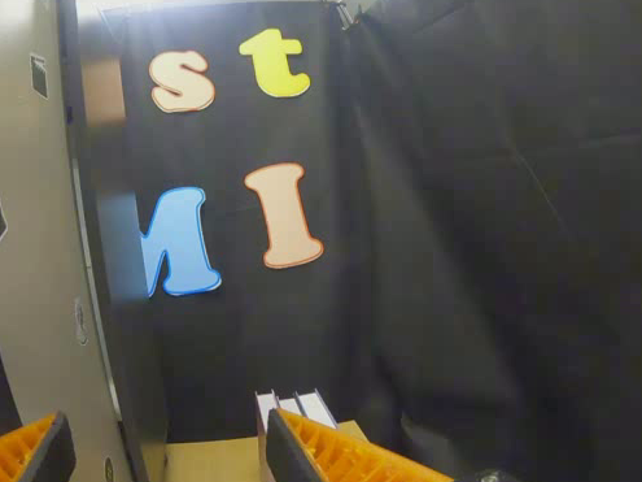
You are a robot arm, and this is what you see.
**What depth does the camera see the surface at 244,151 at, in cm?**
96.2 centimetres.

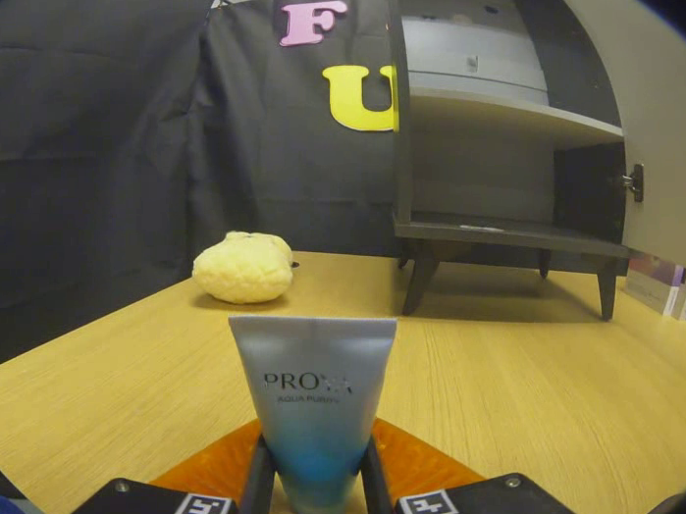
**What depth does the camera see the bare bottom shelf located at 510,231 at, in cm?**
35.9 centimetres.

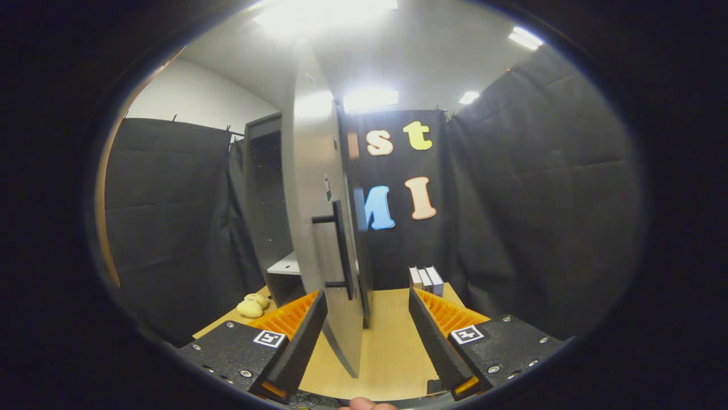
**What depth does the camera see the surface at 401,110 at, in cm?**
106.1 centimetres.

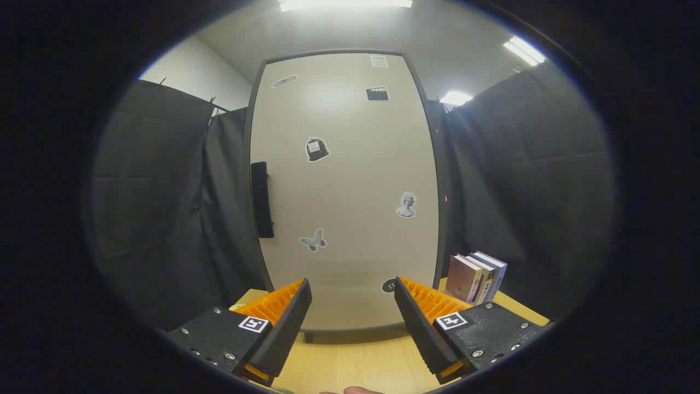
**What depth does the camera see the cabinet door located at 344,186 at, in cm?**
30.6 centimetres.

